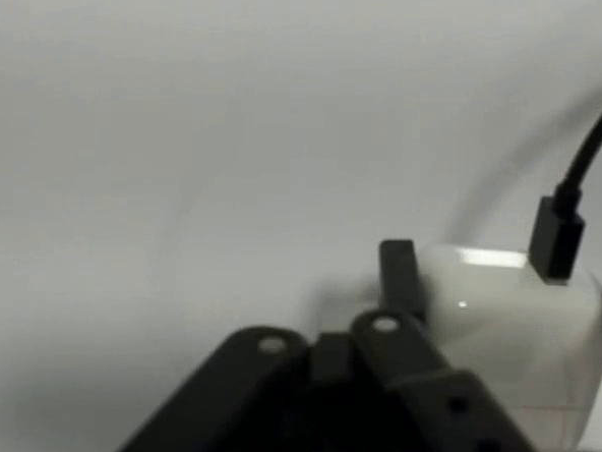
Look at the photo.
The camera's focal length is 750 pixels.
> Could you tell me the width of the black connector at pixel (556, 228) (centimeters)?
1.1
> The black connector at pixel (556, 228) length (centimeters)?
1.7
> Need depth of the black connector at pixel (556, 228) from the camera. (in centimeters)
16.1
